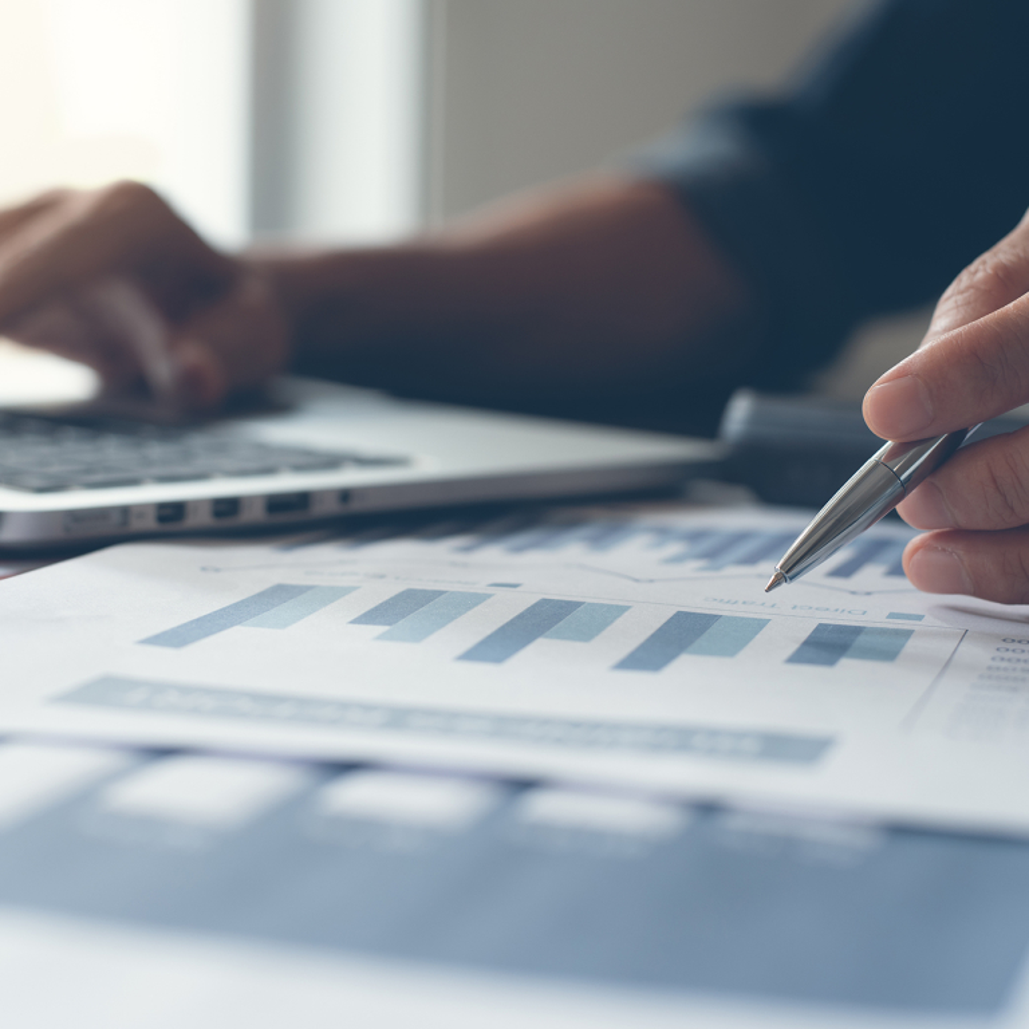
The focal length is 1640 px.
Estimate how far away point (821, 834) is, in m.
0.229
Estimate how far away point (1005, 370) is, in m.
0.318
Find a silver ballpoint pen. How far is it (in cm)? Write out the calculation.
Location: (864, 501)
Endpoints: (765, 587), (977, 426)
Span in the image = √((977 − 765)² + (587 − 426)²) = 266 px
Physical span ≈ 5.2 cm
Depth = focal length × physical span ÷ span in the image = 1640 × 5.2 ÷ 266 = 32.1 cm
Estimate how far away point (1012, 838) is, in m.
0.229
